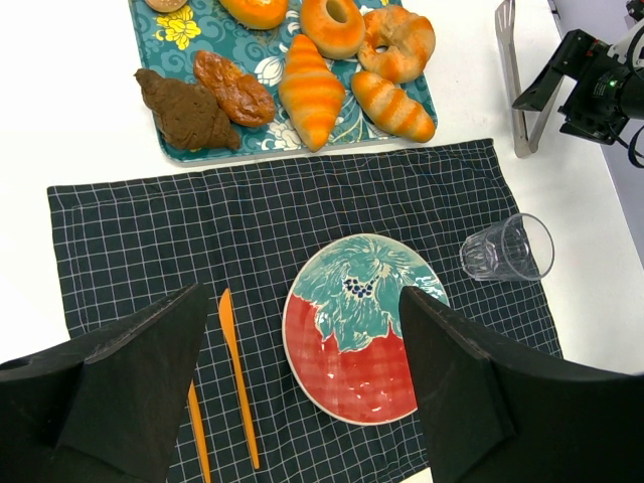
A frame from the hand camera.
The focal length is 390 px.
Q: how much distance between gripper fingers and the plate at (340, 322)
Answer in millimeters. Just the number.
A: 319
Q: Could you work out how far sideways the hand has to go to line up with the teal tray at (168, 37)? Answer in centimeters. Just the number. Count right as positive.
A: -17.4
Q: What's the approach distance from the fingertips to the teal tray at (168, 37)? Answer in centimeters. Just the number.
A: 40.3
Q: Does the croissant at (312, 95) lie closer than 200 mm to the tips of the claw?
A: No.
